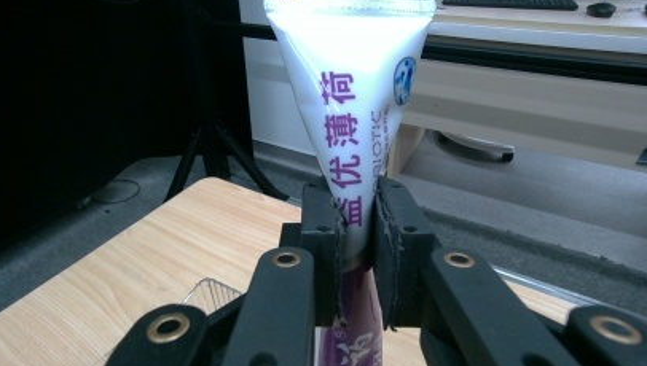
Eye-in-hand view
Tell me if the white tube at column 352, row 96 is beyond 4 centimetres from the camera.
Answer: Yep.
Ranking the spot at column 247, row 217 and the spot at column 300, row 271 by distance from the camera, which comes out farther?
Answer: spot at column 247, row 217
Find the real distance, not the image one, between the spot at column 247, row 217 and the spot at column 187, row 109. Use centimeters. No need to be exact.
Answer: 143
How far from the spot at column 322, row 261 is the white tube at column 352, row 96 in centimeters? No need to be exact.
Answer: 4
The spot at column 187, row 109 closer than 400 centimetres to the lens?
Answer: Yep.
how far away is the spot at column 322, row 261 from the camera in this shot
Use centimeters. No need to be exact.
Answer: 8
